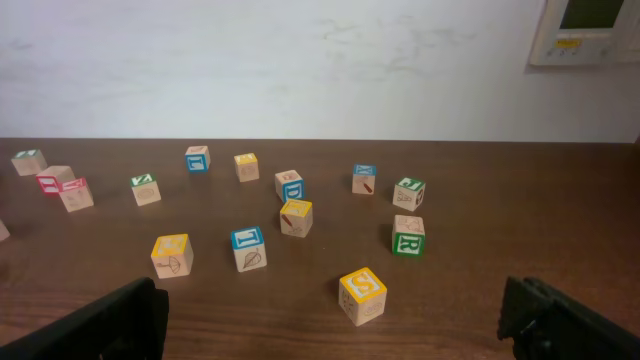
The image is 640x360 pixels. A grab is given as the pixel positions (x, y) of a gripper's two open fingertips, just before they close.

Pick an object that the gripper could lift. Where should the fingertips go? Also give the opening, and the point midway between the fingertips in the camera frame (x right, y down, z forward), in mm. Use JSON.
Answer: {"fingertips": [[388, 192], [428, 208]], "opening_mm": 57, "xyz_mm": [119, 28, 424]}

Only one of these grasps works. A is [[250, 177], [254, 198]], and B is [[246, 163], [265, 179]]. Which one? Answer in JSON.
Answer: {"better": "B", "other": "misses"}

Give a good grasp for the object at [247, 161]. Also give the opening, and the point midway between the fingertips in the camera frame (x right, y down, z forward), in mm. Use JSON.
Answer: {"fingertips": [[230, 177], [265, 171]], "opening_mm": 52, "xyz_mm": [-104, -6, 489]}

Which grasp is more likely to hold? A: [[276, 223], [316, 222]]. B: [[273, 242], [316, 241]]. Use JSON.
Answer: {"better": "A", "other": "misses"}

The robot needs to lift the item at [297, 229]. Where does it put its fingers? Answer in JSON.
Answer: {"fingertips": [[276, 220], [318, 228]]}

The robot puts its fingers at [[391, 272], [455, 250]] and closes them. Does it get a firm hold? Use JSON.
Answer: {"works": false, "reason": "slips"}

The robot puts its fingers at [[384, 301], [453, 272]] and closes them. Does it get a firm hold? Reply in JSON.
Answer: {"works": false, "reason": "misses"}

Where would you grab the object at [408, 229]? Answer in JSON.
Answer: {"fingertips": [[382, 239], [431, 245]]}

